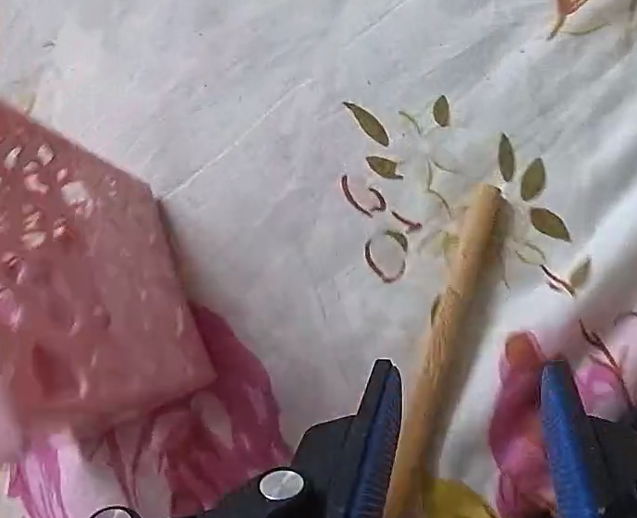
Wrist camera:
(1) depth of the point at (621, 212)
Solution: 15.1 centimetres
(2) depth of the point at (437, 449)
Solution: 15.7 centimetres
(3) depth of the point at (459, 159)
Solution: 16.5 centimetres
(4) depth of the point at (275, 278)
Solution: 17.3 centimetres
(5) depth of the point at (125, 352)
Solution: 12.6 centimetres
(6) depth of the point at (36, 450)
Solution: 18.5 centimetres
